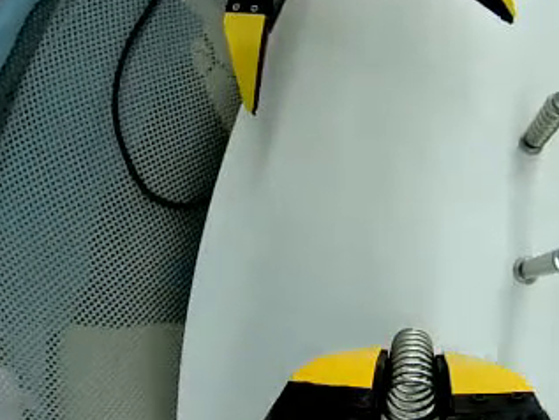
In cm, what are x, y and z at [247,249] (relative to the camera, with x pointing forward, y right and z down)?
(23.7, -2.1, 2.5)

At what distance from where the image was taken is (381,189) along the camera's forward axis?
21.9cm

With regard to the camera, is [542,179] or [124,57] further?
[124,57]

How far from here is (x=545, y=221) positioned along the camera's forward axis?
0.182m

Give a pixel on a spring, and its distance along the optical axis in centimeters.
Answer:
(409, 380), 9.2 centimeters

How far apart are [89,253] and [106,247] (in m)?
0.014

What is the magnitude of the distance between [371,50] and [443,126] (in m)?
0.080

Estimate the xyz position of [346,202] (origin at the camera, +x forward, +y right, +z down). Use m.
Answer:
(0.224, 0.041, -0.005)

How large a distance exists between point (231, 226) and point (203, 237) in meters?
0.022

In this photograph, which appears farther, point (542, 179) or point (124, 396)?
point (124, 396)

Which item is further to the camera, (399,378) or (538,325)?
(538,325)

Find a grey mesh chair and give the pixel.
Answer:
(83, 253)

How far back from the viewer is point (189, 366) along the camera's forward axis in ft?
0.762

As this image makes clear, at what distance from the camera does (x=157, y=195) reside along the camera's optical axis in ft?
0.873

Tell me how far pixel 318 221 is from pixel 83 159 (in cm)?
16.5

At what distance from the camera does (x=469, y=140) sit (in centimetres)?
20.8

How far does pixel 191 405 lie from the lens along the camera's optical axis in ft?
0.741

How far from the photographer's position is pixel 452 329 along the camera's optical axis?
187 mm

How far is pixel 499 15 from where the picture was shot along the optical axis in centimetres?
16.6
